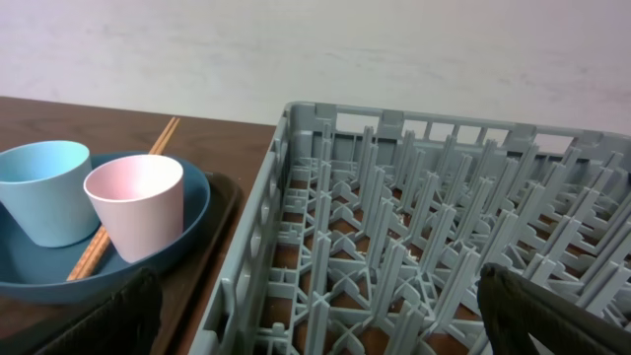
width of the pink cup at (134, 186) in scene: 72 mm
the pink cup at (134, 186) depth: 306 mm
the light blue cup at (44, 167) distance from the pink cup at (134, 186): 94 mm
